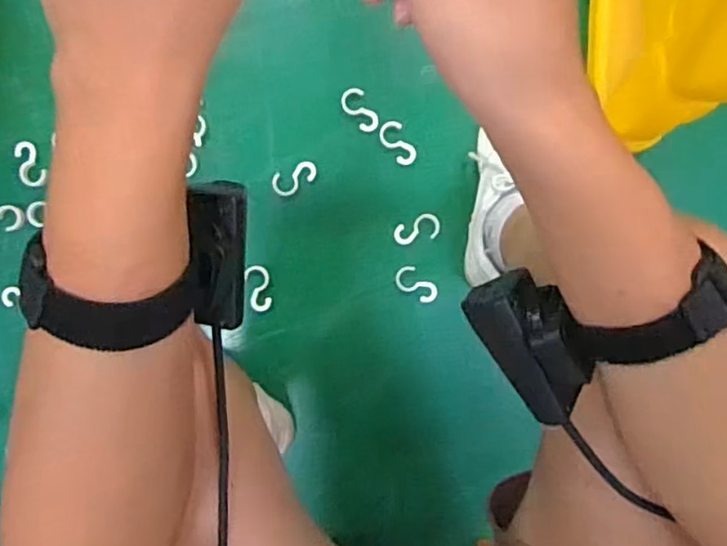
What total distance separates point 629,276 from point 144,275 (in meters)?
0.187

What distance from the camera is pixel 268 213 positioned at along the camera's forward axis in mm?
857

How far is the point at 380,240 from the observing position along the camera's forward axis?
2.855 feet

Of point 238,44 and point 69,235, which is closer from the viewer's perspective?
point 69,235

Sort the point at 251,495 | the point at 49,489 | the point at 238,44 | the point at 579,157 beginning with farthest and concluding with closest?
the point at 238,44
the point at 251,495
the point at 49,489
the point at 579,157

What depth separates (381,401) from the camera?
90.0 cm

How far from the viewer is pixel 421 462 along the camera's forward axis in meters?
0.901

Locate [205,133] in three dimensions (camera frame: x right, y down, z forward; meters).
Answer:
(-0.205, -0.180, 0.844)

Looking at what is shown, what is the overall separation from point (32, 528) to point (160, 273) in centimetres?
12.3

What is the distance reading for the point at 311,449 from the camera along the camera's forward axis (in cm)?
89.7

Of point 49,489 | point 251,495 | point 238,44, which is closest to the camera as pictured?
point 49,489

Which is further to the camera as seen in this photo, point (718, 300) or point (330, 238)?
point (330, 238)

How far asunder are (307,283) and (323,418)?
0.190 metres

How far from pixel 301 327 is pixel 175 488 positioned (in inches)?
22.61

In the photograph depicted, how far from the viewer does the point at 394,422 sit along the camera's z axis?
2.959ft

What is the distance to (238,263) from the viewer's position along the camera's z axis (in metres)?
0.315

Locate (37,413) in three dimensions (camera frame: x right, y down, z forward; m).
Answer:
(-0.132, 0.057, 0.265)

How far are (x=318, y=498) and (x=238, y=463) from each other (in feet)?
1.867

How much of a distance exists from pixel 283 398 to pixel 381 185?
0.313m

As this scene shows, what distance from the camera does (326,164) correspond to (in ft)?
2.805

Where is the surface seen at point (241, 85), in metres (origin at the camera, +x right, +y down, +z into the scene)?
(-0.157, -0.241, 0.839)

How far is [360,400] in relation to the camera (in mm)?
901

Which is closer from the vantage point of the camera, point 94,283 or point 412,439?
point 94,283
